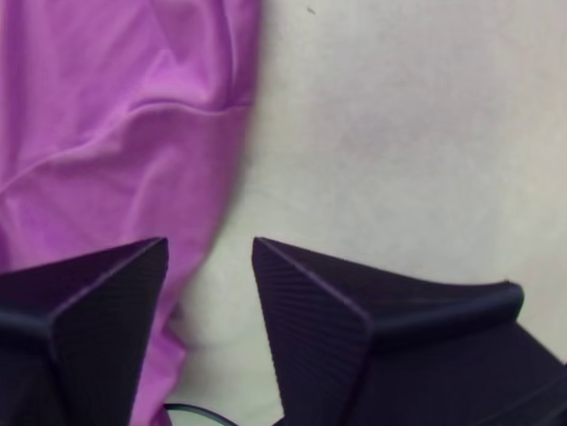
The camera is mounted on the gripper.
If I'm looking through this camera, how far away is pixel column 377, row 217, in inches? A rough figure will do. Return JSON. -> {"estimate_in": 6}
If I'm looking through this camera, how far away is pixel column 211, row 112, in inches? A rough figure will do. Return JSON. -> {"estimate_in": 5}
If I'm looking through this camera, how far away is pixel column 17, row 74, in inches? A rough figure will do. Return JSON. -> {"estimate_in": 5}
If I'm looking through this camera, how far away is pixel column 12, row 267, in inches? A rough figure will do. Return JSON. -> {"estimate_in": 7}
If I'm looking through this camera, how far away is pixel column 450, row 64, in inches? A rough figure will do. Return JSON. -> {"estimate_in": 5}
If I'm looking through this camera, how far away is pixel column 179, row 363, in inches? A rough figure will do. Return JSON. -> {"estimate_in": 7}
